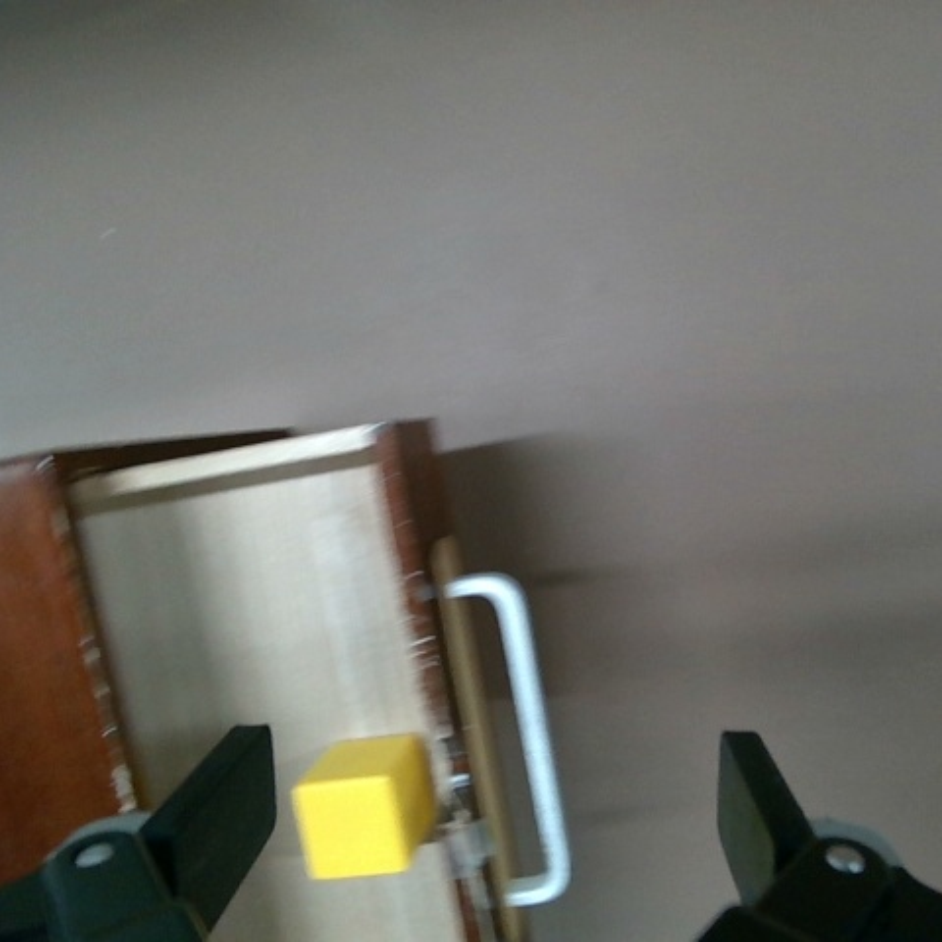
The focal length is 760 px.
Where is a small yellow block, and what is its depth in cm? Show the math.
Pixel: (364, 805)
Endpoints: (356, 741), (373, 874)
Span in pixels = sqrt((373 - 356)**2 + (874 - 741)**2) = 134 px
Physical span ~ 6.5 cm
Depth = focal length * physical span / span in pixels = 760 * 6.5 / 134 = 36.9 cm
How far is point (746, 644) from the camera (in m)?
0.491
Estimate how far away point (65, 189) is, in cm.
53.5
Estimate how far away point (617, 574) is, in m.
0.500
